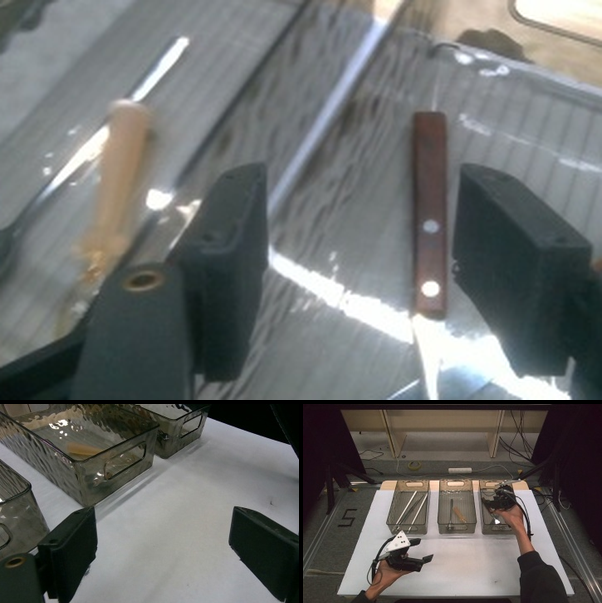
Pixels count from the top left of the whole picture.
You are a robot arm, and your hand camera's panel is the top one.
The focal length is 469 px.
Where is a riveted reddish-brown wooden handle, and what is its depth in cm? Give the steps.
Location: (428, 211)
Endpoints: (429, 112), (429, 316)
Apparent span = 316 - 112 = 204 px
Actual span ~ 9.4 cm
Depth = focal length * actual span / apparent span = 469 * 9.4 / 204 = 21.6 cm
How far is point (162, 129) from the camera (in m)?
0.248
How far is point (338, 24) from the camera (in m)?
0.223
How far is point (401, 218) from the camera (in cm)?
21.7
